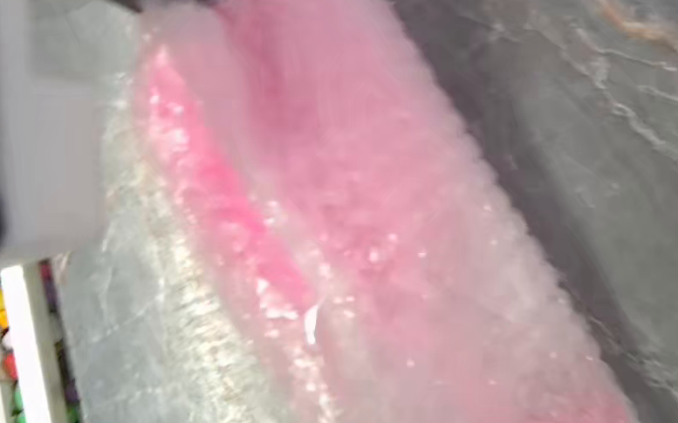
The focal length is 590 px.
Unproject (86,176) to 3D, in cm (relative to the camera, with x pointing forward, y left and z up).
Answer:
(9.6, 3.7, 0.5)

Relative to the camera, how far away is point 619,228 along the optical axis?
0.753 feet

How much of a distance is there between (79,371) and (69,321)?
1.9cm

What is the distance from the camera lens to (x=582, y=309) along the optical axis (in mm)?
229

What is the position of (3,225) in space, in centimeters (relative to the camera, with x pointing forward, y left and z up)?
(8.1, 4.1, -0.1)

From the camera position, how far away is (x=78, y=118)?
95mm

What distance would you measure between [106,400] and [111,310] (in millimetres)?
32

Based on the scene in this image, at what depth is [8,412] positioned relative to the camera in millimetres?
266

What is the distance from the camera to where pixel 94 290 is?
260 millimetres

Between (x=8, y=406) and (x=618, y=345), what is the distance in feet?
0.807

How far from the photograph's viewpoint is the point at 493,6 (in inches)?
9.68

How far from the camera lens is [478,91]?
0.799 feet

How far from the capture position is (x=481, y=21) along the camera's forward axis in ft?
0.807

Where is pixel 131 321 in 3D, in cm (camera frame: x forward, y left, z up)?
(25.7, 8.0, -4.0)

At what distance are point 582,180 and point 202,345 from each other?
0.549ft

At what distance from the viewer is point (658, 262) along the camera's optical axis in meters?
0.226
